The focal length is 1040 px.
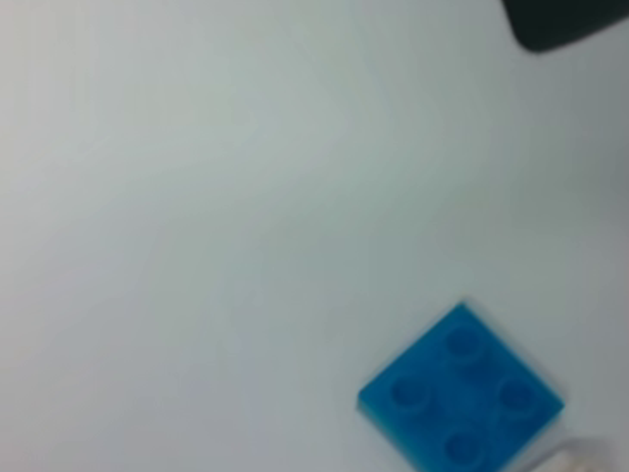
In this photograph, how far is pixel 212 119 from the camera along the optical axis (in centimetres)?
26.0

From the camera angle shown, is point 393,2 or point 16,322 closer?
point 16,322

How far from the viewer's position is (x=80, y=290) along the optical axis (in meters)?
0.24

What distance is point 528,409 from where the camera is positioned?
215 mm

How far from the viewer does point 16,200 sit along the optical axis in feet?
0.83

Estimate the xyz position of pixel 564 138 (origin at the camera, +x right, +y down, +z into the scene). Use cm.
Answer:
(6.1, -2.4, 25.2)

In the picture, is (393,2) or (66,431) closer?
(66,431)

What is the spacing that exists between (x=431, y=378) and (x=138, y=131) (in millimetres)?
97

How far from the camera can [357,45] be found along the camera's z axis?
267 millimetres

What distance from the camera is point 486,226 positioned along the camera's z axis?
244mm

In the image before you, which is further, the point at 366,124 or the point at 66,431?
the point at 366,124

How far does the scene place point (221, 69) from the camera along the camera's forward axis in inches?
10.49

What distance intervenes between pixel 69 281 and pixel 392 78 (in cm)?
9.3

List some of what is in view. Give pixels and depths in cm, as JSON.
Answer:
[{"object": "blue plate", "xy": [460, 402], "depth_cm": 21.6}]

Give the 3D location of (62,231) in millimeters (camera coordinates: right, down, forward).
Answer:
(-59, -1, 249)

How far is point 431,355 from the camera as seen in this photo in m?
0.22

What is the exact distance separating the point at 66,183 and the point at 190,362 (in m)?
0.06

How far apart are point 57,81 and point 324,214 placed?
7.8 cm
